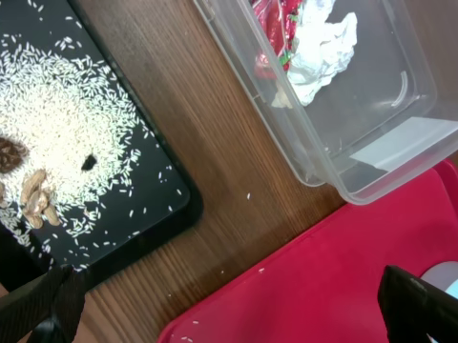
How far must the fingertips go to be at the black tray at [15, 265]? 292 millimeters
